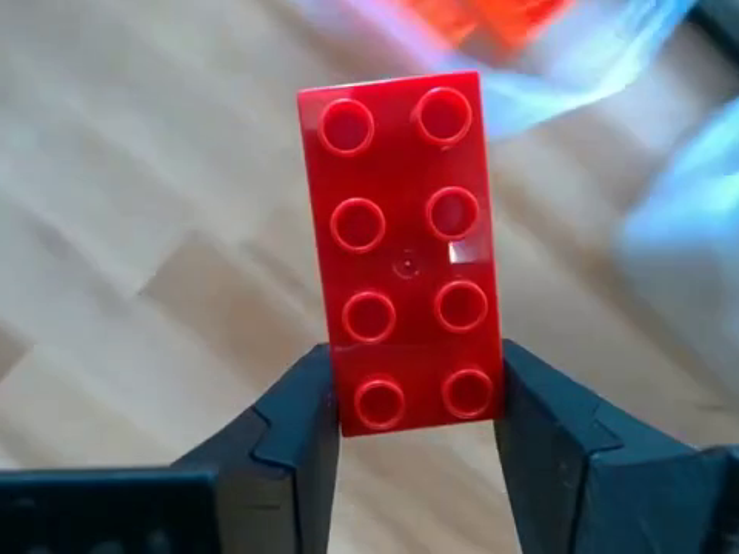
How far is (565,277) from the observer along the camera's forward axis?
0.248 m

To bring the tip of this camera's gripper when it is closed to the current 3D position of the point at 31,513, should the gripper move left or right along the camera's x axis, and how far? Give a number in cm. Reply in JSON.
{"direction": "left", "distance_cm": 3.4}

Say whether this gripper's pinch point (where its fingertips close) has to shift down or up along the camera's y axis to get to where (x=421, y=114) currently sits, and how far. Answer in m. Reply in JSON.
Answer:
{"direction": "up", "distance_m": 0.046}

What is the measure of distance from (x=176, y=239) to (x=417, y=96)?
16.5 centimetres

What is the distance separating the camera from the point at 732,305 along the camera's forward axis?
26.2 cm

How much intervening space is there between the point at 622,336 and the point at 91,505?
0.857 feet

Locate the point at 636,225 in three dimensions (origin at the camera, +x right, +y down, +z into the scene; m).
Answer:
(0.135, -0.026, 0.254)

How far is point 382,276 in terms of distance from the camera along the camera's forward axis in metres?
0.087

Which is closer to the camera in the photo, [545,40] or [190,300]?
[190,300]

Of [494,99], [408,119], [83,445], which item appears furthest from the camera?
[494,99]

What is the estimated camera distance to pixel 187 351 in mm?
219

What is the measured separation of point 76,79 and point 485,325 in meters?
0.217

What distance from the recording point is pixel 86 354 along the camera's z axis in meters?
0.212

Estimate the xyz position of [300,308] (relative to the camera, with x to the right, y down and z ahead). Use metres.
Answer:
(-0.031, 0.014, 0.227)

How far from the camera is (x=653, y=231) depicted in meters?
0.255

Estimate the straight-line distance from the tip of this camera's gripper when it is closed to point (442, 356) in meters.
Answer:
0.022

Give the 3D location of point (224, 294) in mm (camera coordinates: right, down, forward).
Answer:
(-65, 8, 222)

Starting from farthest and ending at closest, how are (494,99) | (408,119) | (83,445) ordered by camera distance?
1. (494,99)
2. (83,445)
3. (408,119)

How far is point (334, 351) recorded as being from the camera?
0.290ft

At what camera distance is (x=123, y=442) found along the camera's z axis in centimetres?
21.4

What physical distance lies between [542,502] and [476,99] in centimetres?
6.5

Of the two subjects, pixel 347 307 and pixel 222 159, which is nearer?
pixel 347 307

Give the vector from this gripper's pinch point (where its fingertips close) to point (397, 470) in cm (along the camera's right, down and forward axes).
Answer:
(0.4, 7.1, 12.2)

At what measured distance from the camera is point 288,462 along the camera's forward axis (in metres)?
0.062

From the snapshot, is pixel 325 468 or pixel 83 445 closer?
pixel 325 468

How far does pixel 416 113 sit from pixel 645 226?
0.711 feet

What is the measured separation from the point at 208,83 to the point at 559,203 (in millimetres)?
175
